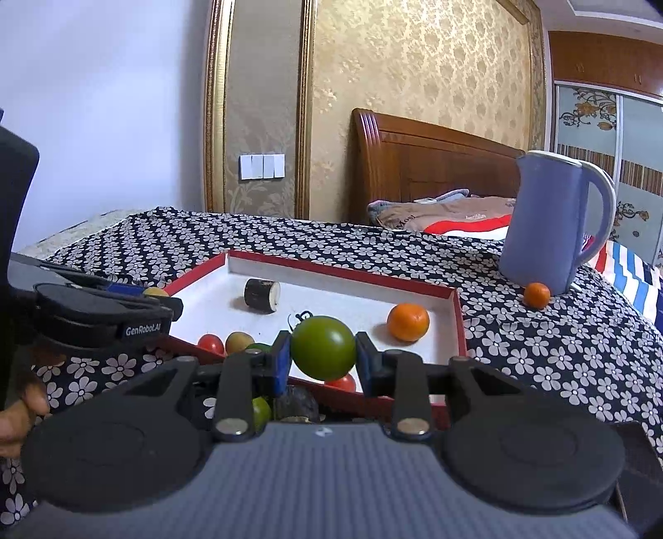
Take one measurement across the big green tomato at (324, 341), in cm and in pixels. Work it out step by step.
Real size ≈ 2.9 cm
Opposite edges: (317, 380), (329, 316)
Size in the image = √((329 − 317)² + (380 − 316)²) = 65 px
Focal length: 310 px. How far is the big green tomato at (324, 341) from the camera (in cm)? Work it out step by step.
Depth = focal length × real size / size in the image = 310 × 2.9 / 65 = 13.8 cm
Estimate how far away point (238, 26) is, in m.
0.857
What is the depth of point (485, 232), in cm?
120.7
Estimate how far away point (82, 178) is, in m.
0.822
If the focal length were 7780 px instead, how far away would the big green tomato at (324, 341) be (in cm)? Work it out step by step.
Depth = focal length × real size / size in the image = 7780 × 2.9 / 65 = 347.1 cm
